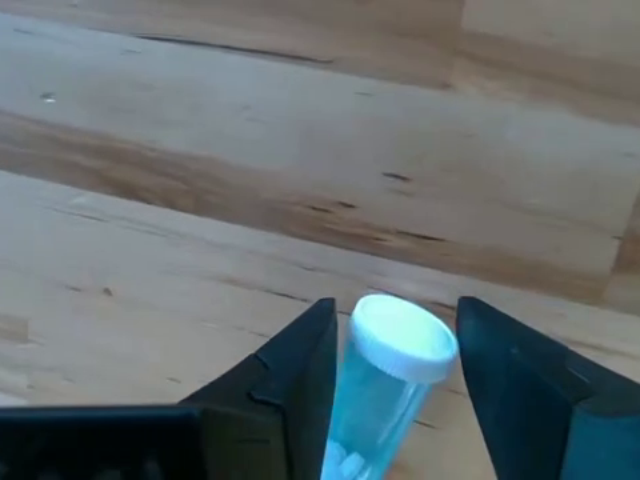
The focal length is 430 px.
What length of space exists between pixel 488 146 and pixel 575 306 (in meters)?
0.05

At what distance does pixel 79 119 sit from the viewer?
0.13 meters

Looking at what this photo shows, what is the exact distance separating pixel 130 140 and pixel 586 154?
119mm

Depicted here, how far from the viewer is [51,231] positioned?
13.9 cm

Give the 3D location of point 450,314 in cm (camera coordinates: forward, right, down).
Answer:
(11.3, 3.5, 2.0)

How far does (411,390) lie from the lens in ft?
0.36

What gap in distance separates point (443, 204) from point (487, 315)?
0.03 m

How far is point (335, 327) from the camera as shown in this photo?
9.4 centimetres

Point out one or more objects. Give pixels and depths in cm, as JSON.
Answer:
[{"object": "blue-grey bottle", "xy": [379, 387], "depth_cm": 11.0}]

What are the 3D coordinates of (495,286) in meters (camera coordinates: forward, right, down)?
(0.108, 0.045, 0.012)

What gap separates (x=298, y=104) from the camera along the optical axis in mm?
111

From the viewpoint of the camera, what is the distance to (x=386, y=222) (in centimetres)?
11.2

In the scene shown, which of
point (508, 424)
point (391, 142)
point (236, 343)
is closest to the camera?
point (508, 424)

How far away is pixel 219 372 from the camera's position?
0.14 m

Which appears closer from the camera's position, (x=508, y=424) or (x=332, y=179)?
(x=508, y=424)

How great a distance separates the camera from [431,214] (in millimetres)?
108

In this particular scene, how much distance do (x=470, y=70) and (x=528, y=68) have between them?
0.044 feet

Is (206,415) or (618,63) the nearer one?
(206,415)
